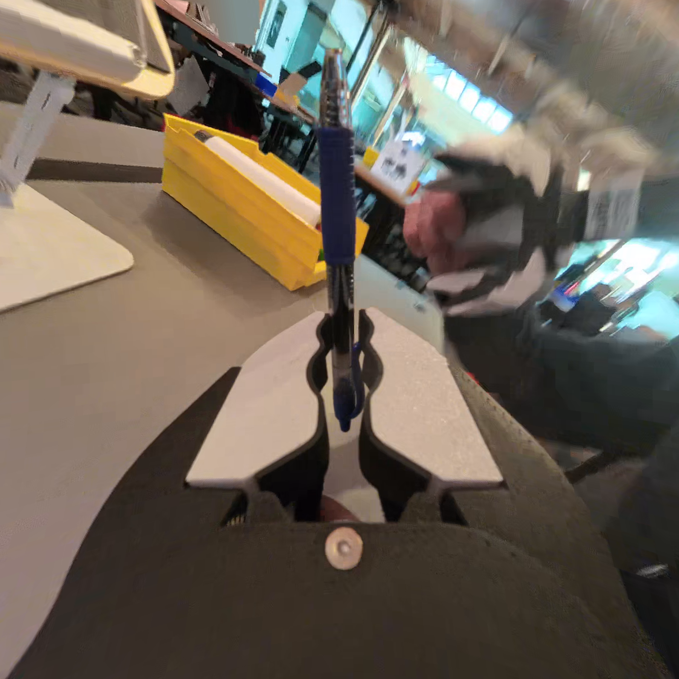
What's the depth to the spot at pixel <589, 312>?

253.9 cm.

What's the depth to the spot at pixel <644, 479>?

26.2 cm.

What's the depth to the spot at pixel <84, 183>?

38.6 cm.

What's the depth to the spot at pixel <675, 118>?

290.2 cm.

